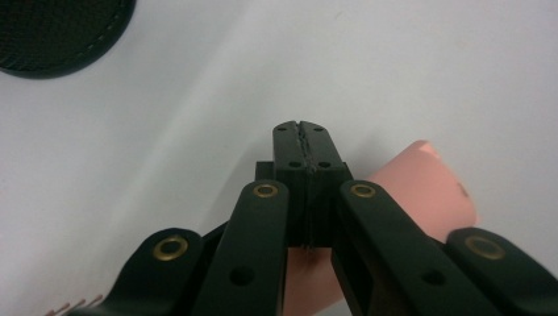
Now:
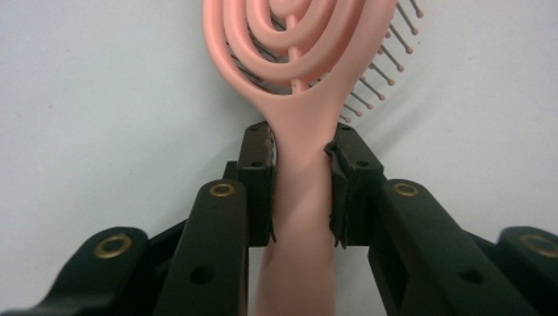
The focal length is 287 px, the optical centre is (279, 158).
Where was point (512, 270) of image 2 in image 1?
on the gripper
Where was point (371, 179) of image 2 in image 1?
on the gripper
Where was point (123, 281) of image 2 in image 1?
on the gripper
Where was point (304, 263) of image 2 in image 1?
out of view
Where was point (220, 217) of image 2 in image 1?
on the gripper
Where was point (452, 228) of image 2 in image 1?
on the gripper
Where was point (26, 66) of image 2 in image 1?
out of view
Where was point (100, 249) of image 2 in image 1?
on the gripper
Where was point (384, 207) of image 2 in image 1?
on the gripper
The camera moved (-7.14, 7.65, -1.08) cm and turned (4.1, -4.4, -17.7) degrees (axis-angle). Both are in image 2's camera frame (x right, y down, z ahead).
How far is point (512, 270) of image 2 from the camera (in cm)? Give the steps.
Match in image 1: it moves with the camera, so can't triangulate
Estimated depth ≈ 5.8 cm
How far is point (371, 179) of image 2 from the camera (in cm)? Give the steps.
Match in image 1: it moves with the camera, so can't triangulate
Estimated depth ≈ 7.2 cm
